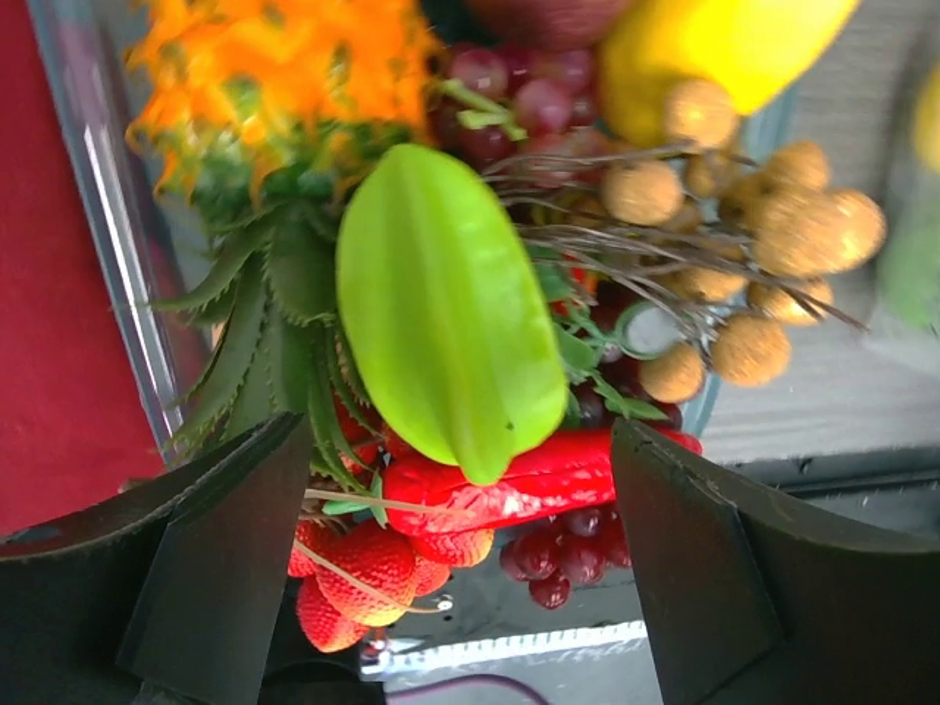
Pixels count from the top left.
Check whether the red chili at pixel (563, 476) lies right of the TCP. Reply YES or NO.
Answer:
YES.
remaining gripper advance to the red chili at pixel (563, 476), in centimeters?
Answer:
1.5 cm.
